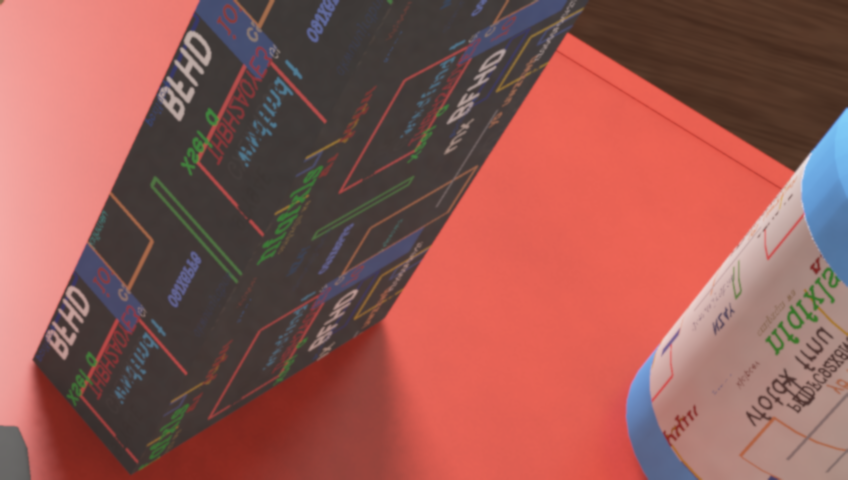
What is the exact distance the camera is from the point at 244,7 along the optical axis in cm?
50.8

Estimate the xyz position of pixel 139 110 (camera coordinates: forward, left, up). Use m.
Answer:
(0.678, 0.077, 0.035)

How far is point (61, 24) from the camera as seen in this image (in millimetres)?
686

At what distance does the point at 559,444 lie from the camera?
26.15 inches

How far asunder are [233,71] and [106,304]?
9.0 centimetres

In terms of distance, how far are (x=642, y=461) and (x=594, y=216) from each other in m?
0.08

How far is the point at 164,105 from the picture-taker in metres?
0.54

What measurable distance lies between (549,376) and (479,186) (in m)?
0.06

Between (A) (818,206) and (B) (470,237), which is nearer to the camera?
(A) (818,206)

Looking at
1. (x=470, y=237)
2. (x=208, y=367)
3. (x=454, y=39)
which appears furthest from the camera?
(x=470, y=237)

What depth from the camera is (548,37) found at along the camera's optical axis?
57.1 centimetres

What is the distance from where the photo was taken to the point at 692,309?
2.156ft

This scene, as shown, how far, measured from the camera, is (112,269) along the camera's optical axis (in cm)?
57.7

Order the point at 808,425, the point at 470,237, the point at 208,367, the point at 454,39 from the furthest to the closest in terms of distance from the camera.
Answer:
1. the point at 470,237
2. the point at 808,425
3. the point at 208,367
4. the point at 454,39

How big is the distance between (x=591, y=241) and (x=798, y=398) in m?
0.11

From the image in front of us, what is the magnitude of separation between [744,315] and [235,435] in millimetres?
130

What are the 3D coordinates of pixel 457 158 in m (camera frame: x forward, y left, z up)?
(0.595, -0.008, 0.019)

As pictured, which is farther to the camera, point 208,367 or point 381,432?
point 381,432

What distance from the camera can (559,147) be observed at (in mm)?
730

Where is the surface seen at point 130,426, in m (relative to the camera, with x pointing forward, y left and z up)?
(0.598, 0.070, -0.044)

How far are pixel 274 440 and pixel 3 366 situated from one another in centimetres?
7.0

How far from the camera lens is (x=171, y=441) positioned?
0.61 m
